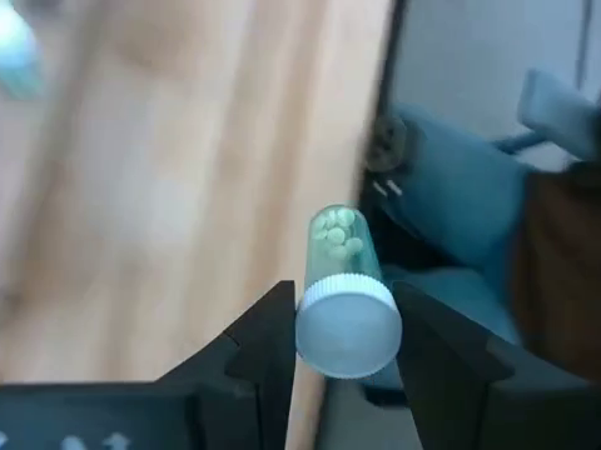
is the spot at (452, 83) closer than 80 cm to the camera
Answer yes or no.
no

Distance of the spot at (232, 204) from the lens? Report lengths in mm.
342 mm

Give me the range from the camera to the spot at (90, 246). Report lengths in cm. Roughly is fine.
29 cm

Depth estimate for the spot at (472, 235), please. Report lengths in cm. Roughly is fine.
69 cm

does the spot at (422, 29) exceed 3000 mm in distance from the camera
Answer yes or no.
no

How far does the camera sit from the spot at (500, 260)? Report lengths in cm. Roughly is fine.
68 cm

